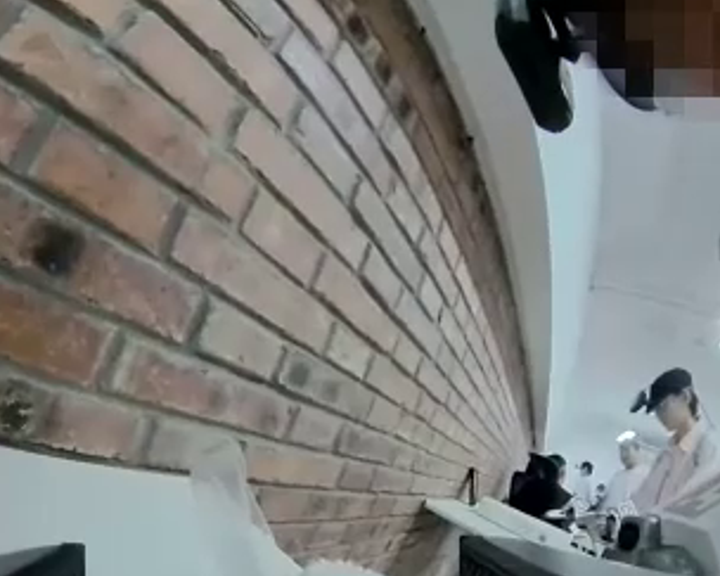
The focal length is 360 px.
The surface at (510, 472) lies at roughly 2.510 m from the camera.
The depth of the surface at (463, 401) is 0.999 m.
Between the surface at (365, 247) and the surface at (209, 439), the one closer to the camera is the surface at (209, 439).
The range from the camera to the surface at (86, 352) is 0.211 m.
Along the camera's viewing axis, the surface at (354, 544) is 0.626 m out.
Looking through the camera, the surface at (79, 527) is about 0.139 m away.
